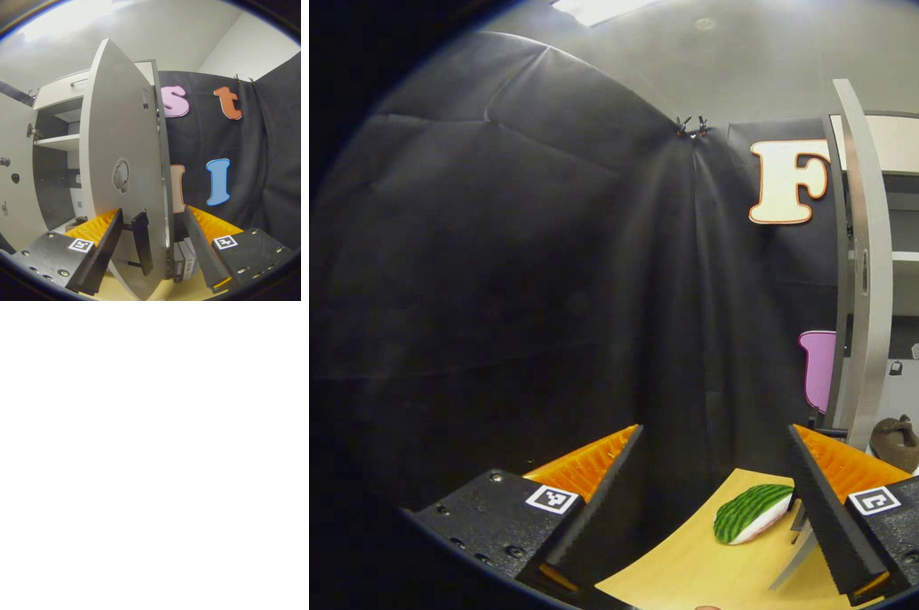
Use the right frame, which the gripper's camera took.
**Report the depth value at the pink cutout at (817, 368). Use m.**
0.645

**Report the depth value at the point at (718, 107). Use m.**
0.878

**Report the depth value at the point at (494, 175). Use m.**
0.471

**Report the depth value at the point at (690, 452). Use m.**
0.796

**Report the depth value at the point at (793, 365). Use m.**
0.705

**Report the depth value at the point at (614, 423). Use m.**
0.614

